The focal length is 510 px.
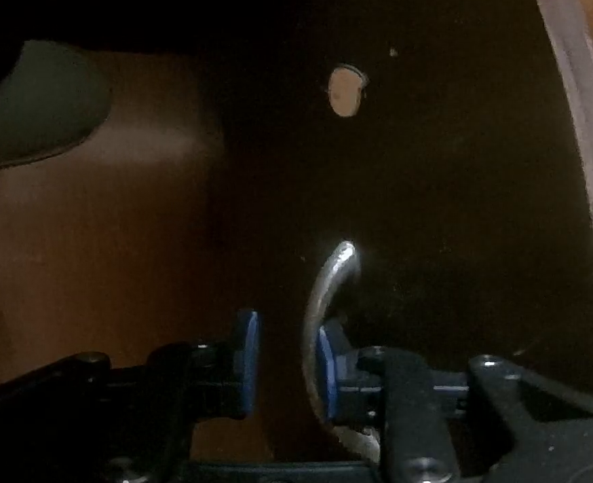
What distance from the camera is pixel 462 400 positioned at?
9.0cm

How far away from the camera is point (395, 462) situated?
0.065m

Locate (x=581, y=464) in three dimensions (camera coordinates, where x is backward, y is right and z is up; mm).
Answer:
(-55, 38, -30)

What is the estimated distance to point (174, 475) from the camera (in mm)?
63

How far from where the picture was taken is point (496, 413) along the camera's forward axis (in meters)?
0.076

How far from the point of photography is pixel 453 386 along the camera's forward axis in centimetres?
9.2

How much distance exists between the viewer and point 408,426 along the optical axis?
76 millimetres

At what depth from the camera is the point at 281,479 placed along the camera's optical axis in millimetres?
61

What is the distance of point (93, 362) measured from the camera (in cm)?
9.0

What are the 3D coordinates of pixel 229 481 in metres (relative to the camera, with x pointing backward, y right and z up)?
(-0.061, -0.009, -0.032)

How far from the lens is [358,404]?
0.100 meters

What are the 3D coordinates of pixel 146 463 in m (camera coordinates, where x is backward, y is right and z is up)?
(-0.062, -0.020, -0.031)
